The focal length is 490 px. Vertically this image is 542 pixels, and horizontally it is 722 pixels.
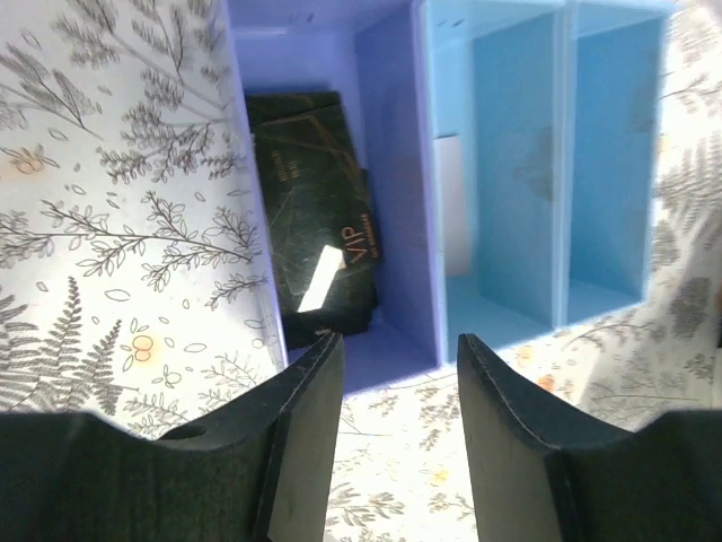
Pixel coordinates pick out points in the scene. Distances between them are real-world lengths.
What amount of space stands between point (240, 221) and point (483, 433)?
0.190 meters

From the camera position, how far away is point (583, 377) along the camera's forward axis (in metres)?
0.380

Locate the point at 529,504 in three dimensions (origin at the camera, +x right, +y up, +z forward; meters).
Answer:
(0.022, -0.030, 0.060)

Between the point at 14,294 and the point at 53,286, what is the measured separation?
15mm

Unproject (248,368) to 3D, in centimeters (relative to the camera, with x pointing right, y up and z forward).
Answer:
(-6.1, -5.4, 27.4)

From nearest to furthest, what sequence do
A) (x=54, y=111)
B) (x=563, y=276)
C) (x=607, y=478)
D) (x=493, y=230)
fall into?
(x=607, y=478), (x=54, y=111), (x=563, y=276), (x=493, y=230)

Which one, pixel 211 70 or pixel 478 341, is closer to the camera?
pixel 478 341

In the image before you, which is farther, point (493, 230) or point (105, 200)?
point (493, 230)

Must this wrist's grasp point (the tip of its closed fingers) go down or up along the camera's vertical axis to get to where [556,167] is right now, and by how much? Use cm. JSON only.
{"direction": "up", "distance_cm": 7.2}

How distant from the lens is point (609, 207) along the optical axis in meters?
0.287

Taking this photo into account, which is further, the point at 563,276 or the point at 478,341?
the point at 563,276

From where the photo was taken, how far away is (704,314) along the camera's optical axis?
42.6 cm

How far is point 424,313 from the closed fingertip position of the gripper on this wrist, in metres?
0.084

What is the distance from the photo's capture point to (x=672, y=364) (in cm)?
42.4

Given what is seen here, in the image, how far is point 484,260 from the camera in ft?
0.980

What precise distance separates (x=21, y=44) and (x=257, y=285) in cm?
13.9

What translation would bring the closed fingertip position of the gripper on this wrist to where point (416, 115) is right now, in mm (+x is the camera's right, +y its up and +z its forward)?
(10, 84, 51)

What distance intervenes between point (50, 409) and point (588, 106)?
0.330 metres

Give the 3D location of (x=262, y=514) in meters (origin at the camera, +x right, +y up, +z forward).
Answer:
(-0.013, -0.032, 0.065)

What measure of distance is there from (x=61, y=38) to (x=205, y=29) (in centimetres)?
5.7

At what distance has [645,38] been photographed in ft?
0.801

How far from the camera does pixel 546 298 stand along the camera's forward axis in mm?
254

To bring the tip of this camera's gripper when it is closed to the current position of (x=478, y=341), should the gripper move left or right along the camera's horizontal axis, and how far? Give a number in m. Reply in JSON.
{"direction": "right", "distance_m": 0.020}

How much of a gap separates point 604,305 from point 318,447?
23.2 centimetres

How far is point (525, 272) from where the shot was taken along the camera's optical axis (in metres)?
0.266

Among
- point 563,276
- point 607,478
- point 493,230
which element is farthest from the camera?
point 493,230

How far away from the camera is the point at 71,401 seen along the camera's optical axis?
0.804ft
